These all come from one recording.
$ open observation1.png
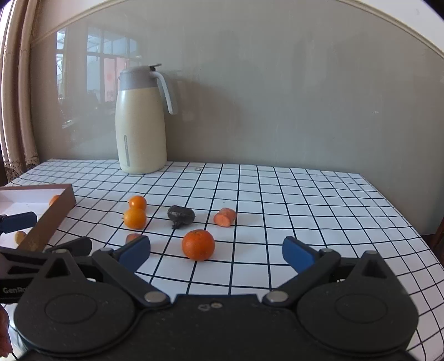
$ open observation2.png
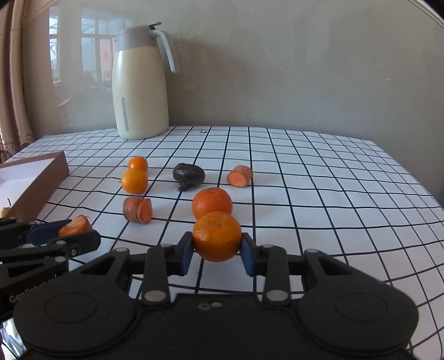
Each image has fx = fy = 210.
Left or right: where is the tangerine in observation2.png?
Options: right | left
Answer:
left
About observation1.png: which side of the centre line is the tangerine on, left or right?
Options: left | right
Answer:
left
